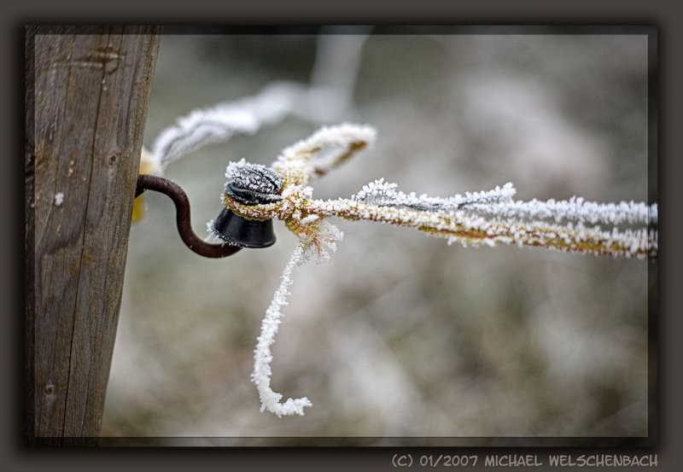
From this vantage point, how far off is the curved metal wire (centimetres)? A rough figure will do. 30
